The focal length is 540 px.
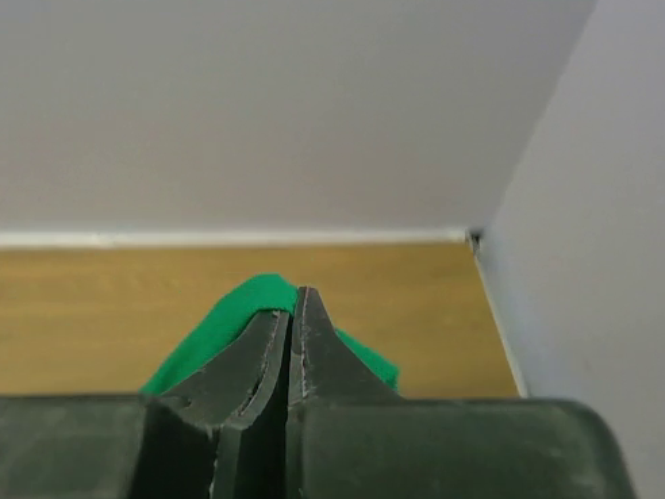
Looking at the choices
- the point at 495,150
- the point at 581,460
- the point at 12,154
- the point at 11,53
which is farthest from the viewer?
the point at 495,150

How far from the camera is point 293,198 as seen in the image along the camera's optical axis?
2.325 ft

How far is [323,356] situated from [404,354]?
1.912 feet

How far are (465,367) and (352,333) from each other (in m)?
0.143

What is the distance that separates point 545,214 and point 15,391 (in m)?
0.643

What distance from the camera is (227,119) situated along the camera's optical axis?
1.960 ft

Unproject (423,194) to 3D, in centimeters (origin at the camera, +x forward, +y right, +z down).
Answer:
(72.9, 12.3, -7.6)

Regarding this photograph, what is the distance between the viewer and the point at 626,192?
0.514 metres

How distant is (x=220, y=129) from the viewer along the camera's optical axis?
1.991ft

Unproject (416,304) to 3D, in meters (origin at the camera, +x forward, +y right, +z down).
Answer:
(0.708, 0.110, 0.072)

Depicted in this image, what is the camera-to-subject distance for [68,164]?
622 millimetres

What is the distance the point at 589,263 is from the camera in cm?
57.3

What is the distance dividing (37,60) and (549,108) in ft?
1.840

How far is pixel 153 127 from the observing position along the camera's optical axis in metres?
0.594

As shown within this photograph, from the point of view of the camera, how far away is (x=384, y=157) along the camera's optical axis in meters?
0.669

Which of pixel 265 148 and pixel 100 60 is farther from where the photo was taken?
pixel 265 148

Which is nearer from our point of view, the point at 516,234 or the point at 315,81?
the point at 315,81
